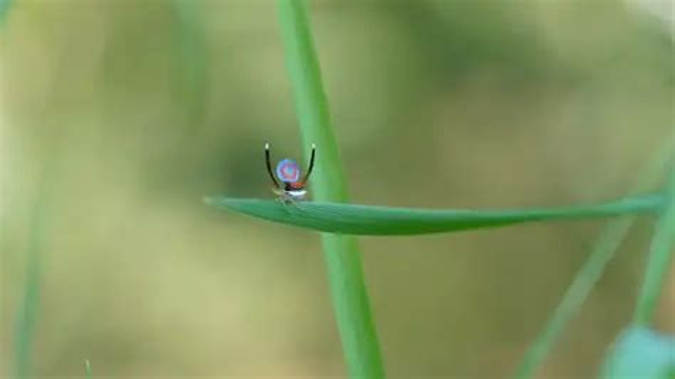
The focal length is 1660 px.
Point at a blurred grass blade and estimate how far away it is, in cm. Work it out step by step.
Pixel: (420, 217)
Endpoints: (211, 204), (660, 208)
Size in the image = √((660 − 211)² + (208 − 204)²) = 449 px
Real size ≈ 4.1 cm
Distance from the camera = focal length × real size ÷ size in the image = 1660 × 4.1 ÷ 449 = 15.2 cm
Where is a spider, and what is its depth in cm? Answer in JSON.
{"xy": [289, 177], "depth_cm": 17.2}
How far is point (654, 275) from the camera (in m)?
0.166
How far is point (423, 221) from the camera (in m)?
0.153
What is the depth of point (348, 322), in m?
0.157
